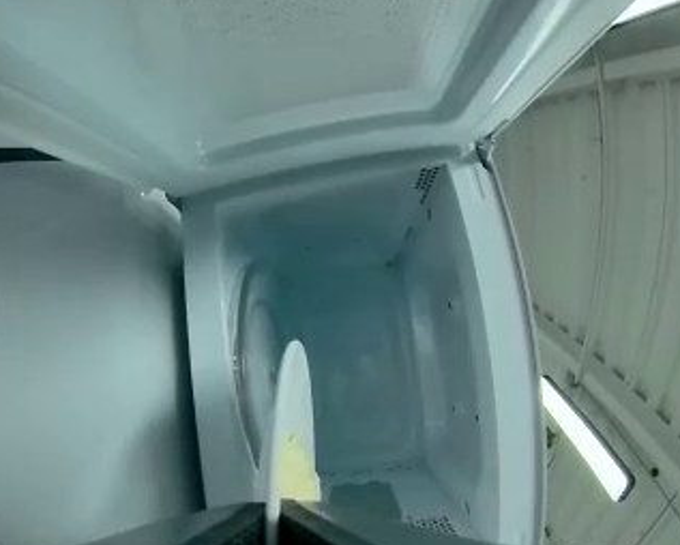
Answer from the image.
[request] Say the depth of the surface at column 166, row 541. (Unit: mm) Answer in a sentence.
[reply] The z-distance from the camera to the surface at column 166, row 541 is 53 millimeters.
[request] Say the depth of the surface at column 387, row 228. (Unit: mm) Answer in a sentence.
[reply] The z-distance from the camera to the surface at column 387, row 228 is 359 millimeters.
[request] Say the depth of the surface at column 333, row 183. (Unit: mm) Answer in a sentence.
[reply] The z-distance from the camera to the surface at column 333, row 183 is 238 millimeters.
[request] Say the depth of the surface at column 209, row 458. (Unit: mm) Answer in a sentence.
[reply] The z-distance from the camera to the surface at column 209, row 458 is 178 millimeters.
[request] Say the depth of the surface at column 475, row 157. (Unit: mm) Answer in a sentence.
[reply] The z-distance from the camera to the surface at column 475, row 157 is 234 millimeters.
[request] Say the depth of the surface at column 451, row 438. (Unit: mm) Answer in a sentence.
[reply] The z-distance from the camera to the surface at column 451, row 438 is 320 millimeters.
